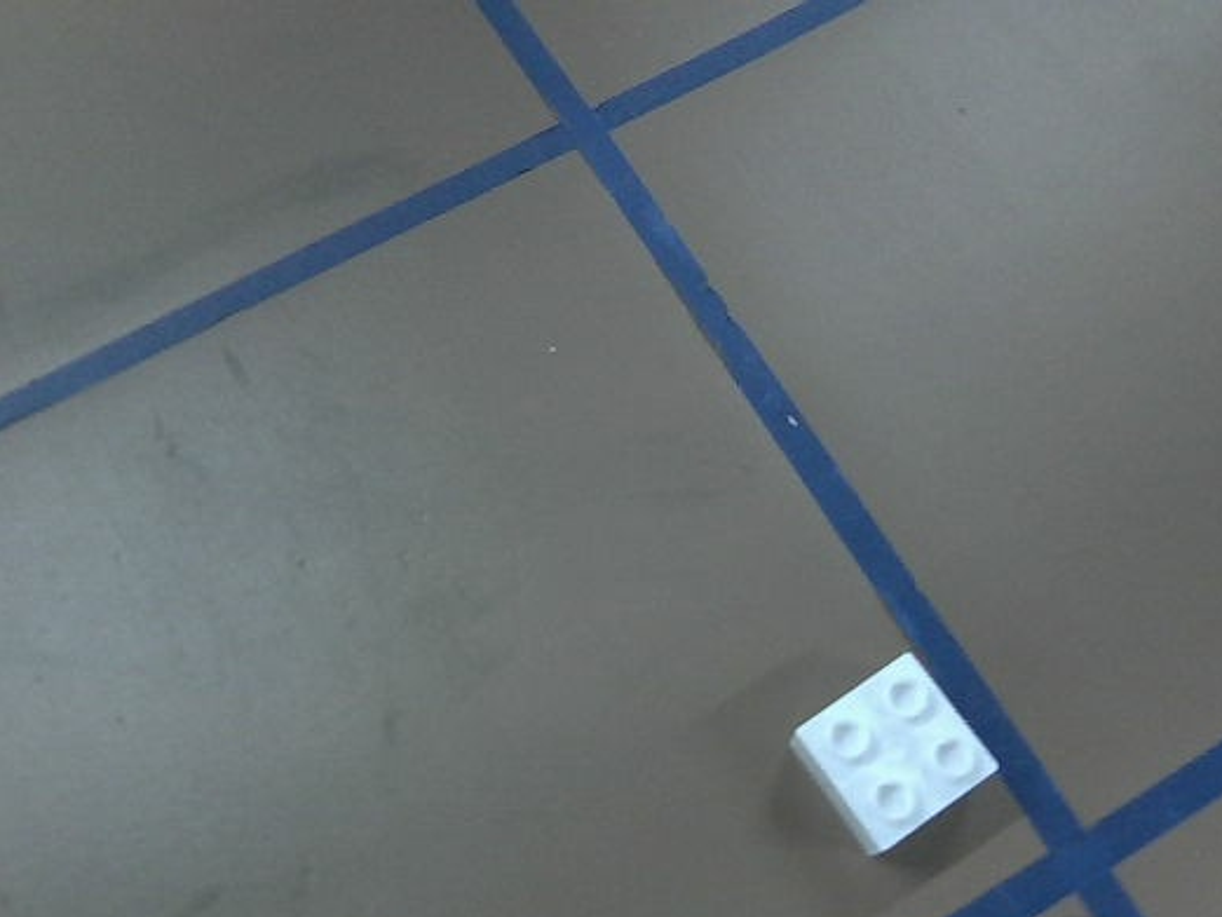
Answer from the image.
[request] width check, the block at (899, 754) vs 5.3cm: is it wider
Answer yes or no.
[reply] no
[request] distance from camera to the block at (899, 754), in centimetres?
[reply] 23.8cm
